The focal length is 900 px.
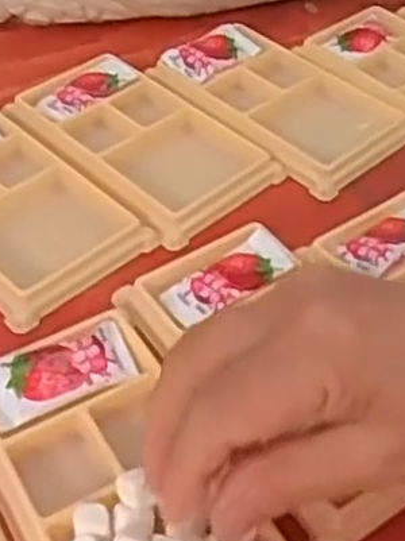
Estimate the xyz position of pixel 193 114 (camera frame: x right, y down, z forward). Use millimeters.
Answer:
(-5, -83, 477)

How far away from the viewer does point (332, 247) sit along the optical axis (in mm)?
414

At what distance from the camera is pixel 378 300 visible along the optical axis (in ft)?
0.907

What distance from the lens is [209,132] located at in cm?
46.9

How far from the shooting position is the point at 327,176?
449 mm

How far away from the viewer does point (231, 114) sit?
1.543 ft

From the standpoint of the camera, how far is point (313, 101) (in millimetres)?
500

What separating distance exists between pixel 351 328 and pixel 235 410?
42mm

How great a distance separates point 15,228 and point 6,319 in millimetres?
52

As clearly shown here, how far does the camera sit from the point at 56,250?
0.418 meters

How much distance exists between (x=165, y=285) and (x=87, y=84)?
14.4cm

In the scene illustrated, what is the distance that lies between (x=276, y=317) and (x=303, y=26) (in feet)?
1.061

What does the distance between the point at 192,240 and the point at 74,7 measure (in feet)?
0.609

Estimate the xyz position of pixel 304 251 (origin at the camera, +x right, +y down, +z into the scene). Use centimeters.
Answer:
(4.5, -0.9, 41.2)

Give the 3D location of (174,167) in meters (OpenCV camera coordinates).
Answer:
(-0.014, -0.053, 0.467)

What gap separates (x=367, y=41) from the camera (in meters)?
0.524

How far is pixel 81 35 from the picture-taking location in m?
0.532
